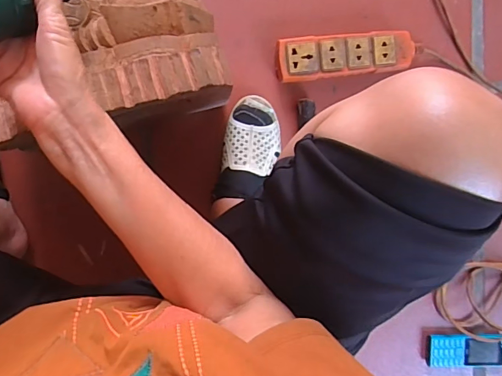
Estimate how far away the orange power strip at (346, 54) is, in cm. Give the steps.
Edges: (276, 62), (416, 46)
Actual span ~ 20.9 cm
Span in the image = sqrt((416 - 276)**2 + (62 - 46)**2) = 141 px
Focal length ~ 430 px
Distance = focal length * actual span / span in the image = 430 * 20.9 / 141 = 63.7 cm
